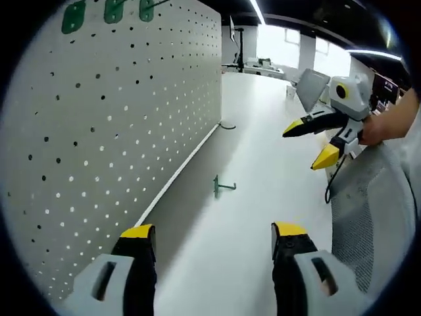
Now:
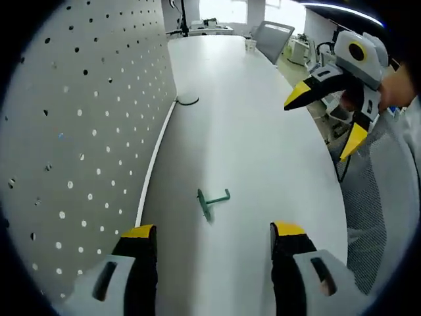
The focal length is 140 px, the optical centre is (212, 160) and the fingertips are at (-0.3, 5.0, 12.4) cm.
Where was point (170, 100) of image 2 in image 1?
[215, 121]
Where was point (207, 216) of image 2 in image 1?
[216, 194]
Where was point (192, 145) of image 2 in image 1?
[221, 154]
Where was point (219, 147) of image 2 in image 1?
[239, 158]
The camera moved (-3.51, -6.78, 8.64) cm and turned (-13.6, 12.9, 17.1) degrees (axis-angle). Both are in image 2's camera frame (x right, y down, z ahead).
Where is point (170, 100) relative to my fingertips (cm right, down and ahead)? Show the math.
In image 1: (215, 121)
Lens distortion: too large to triangulate
Depth by eye ≈ 28.3 cm
Right of the camera ≈ -9.3 cm
Down from the camera ≈ -13.6 cm
From the fingertips = (right, down, depth) - fingertips = (-9.3, -13.6, 28.3) - (-0.3, 5.0, 12.4) = (-9.0, -18.6, 15.9) cm
Would the fingertips close on that exact spot? no
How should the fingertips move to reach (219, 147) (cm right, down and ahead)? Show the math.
In image 1: (239, 158)
Lens distortion: small
Without the rotation = (239, 158) rotated by (13.6, -12.9, -17.1) degrees = (201, 121)
Disparity in y = 121 - 147 = -26 px
Pixels from centre = 121 - 160 = -39 px
Depth = (focal length × move down - pixels from centre × move ahead) / disparity = (140 × (-6.78) - (-39) × 8.64) / (-26) = (-949.2 - (-336.96)) / (-26) = -612.24 / (-26) = 23.5 cm
Right of the camera = (x - centre x) × depth / focal length = (219 - 212) × 23.5 / 140 = 1.2 cm
Down from the camera = (y - centre y) × depth / focal length = (147 - 160) × 23.5 / 140 = -2.2 cm
From the fingertips = (right, down, depth) - fingertips = (1.2, -2.2, 23.5) - (-0.3, 5.0, 12.4) = (1.5, -7.2, 11.1) cm
Would the fingertips close on that exact spot? no
